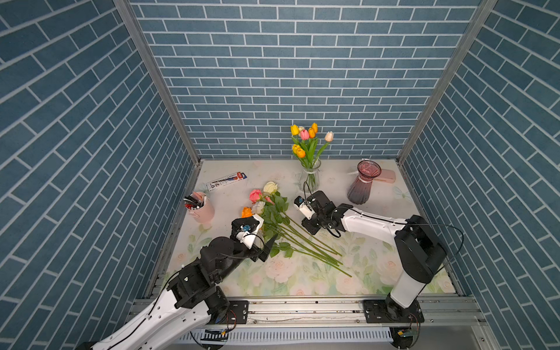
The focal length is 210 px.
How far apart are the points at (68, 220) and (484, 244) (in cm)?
124.5
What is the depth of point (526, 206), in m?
0.61
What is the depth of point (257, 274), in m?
0.84
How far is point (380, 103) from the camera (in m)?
1.00
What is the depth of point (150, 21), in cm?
75.5
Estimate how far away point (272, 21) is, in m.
0.75
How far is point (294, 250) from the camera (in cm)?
89.9
